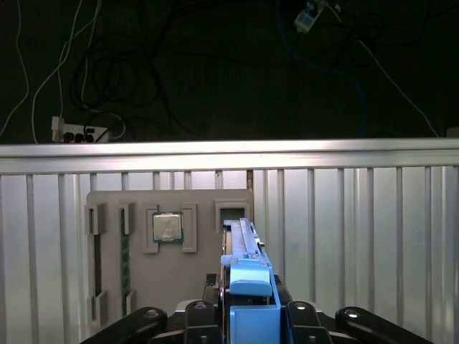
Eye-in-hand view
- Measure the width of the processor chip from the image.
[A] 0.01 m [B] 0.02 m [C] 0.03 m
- C
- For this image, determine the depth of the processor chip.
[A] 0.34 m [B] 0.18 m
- A
